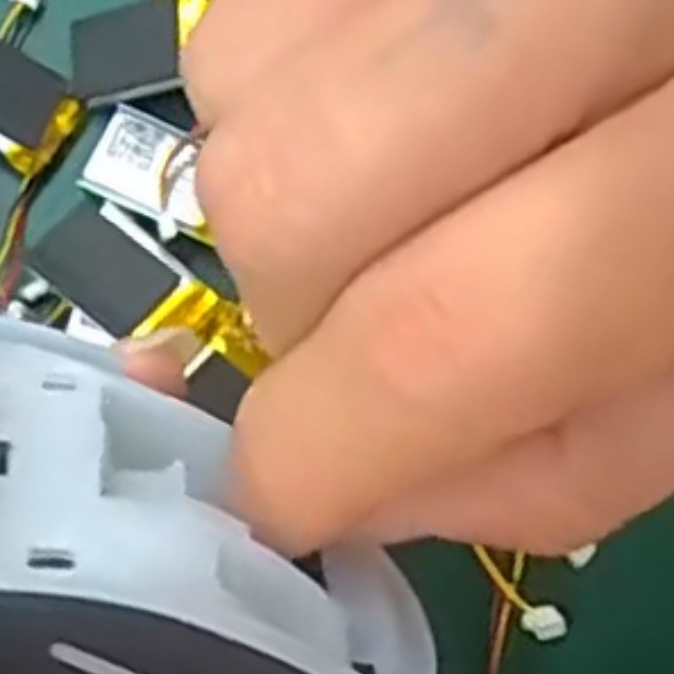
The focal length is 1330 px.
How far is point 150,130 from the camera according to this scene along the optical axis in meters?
0.26

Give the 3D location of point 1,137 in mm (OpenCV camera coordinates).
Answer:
(-66, -39, 255)

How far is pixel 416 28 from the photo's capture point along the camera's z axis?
0.11 m

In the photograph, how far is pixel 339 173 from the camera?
0.12 meters

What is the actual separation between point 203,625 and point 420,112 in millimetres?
52

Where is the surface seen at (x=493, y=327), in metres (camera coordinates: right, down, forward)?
(0.013, -0.001, 0.114)

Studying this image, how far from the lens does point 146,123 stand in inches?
10.24

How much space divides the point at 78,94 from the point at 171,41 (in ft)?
0.08

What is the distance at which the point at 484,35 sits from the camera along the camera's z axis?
4.37 inches

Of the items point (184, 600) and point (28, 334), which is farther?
point (28, 334)

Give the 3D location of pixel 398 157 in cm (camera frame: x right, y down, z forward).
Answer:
(0.5, -1.5, 11.5)

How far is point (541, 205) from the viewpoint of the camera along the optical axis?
0.11 meters

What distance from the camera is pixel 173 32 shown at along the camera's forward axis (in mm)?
253

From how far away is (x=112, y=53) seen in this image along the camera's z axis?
0.856ft

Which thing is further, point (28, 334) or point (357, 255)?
point (28, 334)

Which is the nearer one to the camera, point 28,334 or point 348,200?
point 348,200

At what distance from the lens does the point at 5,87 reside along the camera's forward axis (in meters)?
0.26

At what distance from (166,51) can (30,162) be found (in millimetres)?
35
